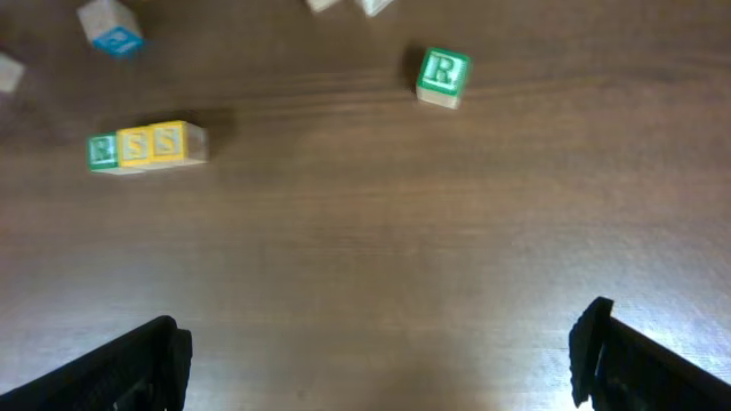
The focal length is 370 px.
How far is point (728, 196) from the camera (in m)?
0.259
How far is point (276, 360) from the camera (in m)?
0.312
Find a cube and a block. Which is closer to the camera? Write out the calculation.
Cube: at (446, 69), depth ≈ 26.4 cm
Block: at (103, 153), depth ≈ 31.0 cm
Depths: 26.4 < 31.0
Closer to the camera: cube
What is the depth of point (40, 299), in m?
0.352
